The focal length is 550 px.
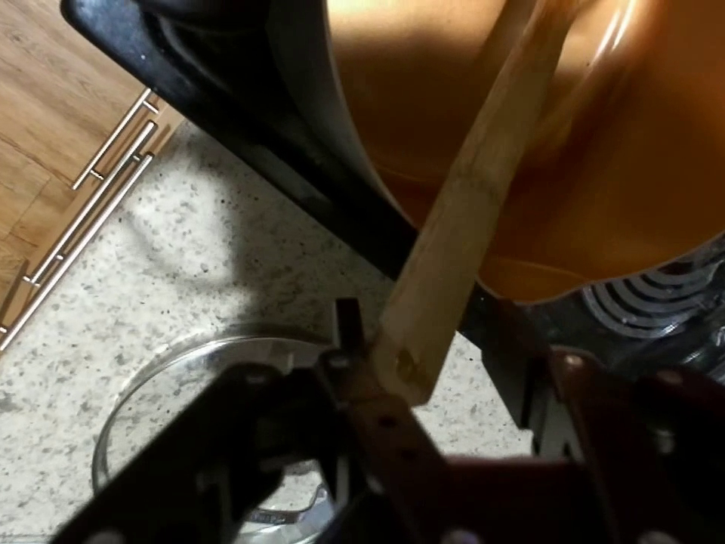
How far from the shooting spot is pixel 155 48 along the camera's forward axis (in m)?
0.267

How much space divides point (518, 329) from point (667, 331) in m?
0.360

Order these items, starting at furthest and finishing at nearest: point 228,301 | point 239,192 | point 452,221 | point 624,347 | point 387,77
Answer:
point 624,347 > point 228,301 > point 239,192 > point 387,77 > point 452,221

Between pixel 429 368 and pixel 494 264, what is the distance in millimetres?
74

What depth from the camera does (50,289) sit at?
345 millimetres

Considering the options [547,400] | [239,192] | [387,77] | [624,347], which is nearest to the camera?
[547,400]

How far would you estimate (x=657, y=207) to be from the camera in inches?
10.04

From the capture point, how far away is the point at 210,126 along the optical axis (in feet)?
0.939

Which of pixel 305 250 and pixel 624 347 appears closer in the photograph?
pixel 305 250

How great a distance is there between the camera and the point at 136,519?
79 mm

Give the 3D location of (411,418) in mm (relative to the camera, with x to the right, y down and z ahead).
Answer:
(8, 26, 99)

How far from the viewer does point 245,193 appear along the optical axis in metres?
0.352

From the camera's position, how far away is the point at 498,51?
0.315m

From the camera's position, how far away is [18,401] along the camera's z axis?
1.195ft

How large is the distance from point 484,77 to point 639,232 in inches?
5.06

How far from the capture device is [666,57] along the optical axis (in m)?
0.303

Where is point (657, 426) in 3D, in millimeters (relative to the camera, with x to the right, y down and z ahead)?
(61, 32, 120)

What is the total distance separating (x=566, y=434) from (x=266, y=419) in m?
0.057

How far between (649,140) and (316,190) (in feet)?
0.571

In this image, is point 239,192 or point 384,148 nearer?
point 384,148

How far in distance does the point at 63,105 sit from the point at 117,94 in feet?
0.359

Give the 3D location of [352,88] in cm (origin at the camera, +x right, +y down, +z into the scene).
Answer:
(-0.6, -9.9, 30.0)

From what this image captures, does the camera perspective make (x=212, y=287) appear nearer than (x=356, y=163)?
No
